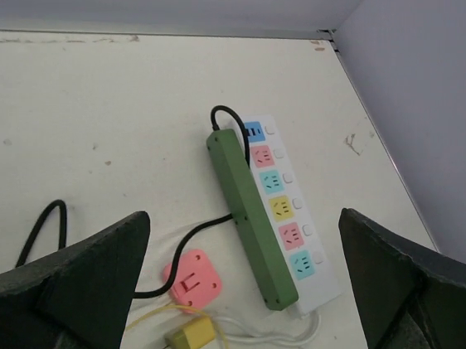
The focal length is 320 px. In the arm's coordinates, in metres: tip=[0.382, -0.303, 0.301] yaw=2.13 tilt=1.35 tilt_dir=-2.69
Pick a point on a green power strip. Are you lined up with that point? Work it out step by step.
Green power strip: pixel (240, 191)
Going straight down, the gripper lands at: (148, 284)
Offset right in the image ≈ 0.090 m
Offset up in the image ≈ 0.114 m
Image right, in the arm's axes = (cos(yaw), sin(yaw)) = (cos(2.13), sin(2.13)) = (-0.531, 0.848)
Image up, in the arm's axes = (-sin(yaw), cos(yaw)) = (-0.848, -0.531)
Move = offset right · image right + offset up · image up = 0.090 · (-0.531, 0.848) + 0.114 · (-0.848, -0.531) = (-0.144, 0.016) m
Goal = tip + move = (0.382, -0.303) + (-0.144, 0.016) = (0.238, -0.287) m
Length of the move = √((-0.144)² + 0.016²) = 0.145 m
Lined up (within 0.02 m)? 0.145 ≥ 0.02, so no
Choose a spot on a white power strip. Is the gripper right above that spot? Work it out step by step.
White power strip: pixel (284, 204)
Going straight down, the gripper lands at: (148, 284)
Offset right in the image ≈ 0.172 m
Offset up in the image ≈ 0.119 m
Image right, in the arm's axes = (cos(yaw), sin(yaw)) = (cos(2.13), sin(2.13)) = (-0.531, 0.848)
Image up, in the arm's axes = (-sin(yaw), cos(yaw)) = (-0.848, -0.531)
Move = offset right · image right + offset up · image up = 0.172 · (-0.531, 0.848) + 0.119 · (-0.848, -0.531) = (-0.192, 0.083) m
Goal = tip + move = (0.382, -0.303) + (-0.192, 0.083) = (0.190, -0.220) m
Length of the move = √((-0.192)² + 0.083²) = 0.209 m
Lined up (within 0.02 m)? 0.209 ≥ 0.02, so no
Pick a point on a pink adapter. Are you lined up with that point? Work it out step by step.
Pink adapter: pixel (197, 285)
Going straight down, the gripper lands at: (148, 284)
Offset right in the image ≈ 0.056 m
Offset up in the image ≈ 0.000 m
Image right, in the arm's axes = (cos(yaw), sin(yaw)) = (cos(2.13), sin(2.13)) = (-0.531, 0.848)
Image up, in the arm's axes = (-sin(yaw), cos(yaw)) = (-0.848, -0.531)
Move = offset right · image right + offset up · image up = 0.056 · (-0.531, 0.848) + 0.000 · (-0.848, -0.531) = (-0.030, 0.047) m
Goal = tip + move = (0.382, -0.303) + (-0.030, 0.047) = (0.352, -0.256) m
Length of the move = √((-0.030)² + 0.047²) = 0.056 m
Lined up (within 0.02 m)? 0.056 ≥ 0.02, so no
